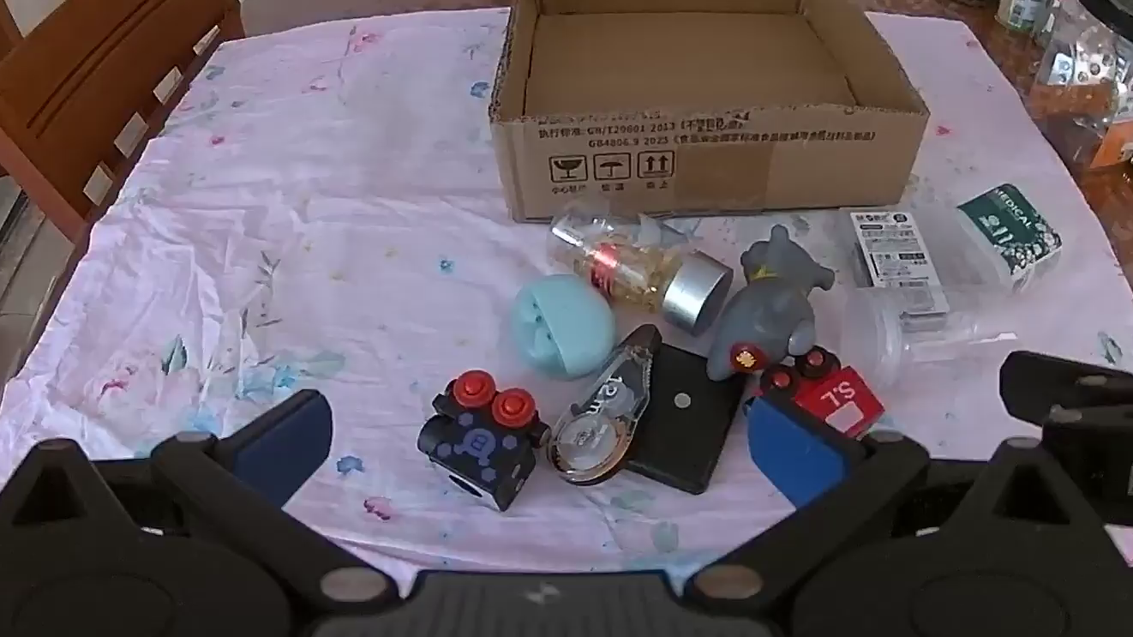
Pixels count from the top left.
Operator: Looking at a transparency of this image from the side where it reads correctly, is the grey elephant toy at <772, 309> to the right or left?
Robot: right
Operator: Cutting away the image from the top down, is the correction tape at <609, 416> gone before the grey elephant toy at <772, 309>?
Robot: no
